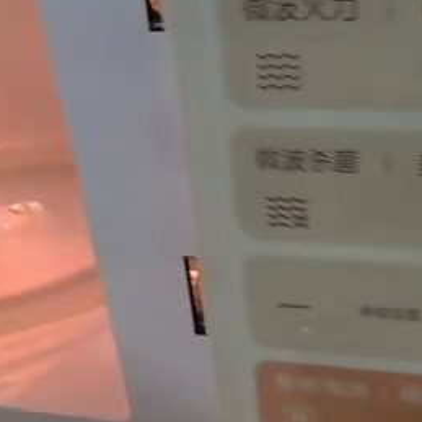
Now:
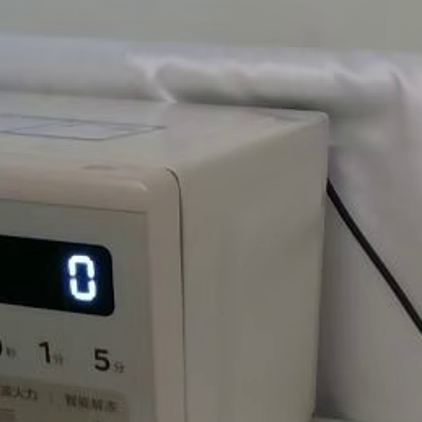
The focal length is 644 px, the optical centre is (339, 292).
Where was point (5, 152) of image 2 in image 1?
out of view
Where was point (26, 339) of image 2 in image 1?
out of view
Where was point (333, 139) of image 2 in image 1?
out of view
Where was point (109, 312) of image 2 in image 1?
out of view
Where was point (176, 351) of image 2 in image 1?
out of view
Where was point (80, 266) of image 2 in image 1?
out of view
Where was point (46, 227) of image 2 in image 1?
out of view
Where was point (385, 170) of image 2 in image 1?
out of view
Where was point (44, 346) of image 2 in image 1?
out of view
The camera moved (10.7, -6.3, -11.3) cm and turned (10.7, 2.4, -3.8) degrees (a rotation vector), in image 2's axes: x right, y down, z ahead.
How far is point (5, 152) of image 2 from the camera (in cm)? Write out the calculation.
Same point in image 1: out of view, so can't triangulate
Estimated depth ~ 21.9 cm
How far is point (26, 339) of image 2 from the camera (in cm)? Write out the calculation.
Same point in image 1: out of view, so can't triangulate
Estimated depth ~ 21.8 cm
